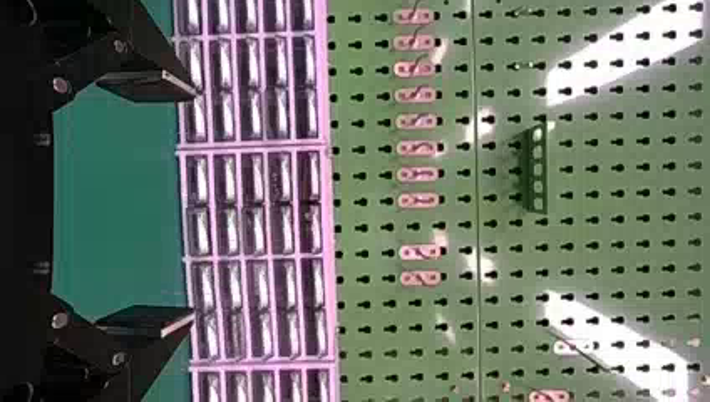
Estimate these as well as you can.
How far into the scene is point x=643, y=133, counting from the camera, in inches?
27.0 inches.

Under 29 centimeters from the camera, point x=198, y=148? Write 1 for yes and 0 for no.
0

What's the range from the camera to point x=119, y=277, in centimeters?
41.2 centimeters.

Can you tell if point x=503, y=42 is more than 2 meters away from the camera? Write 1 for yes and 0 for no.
0

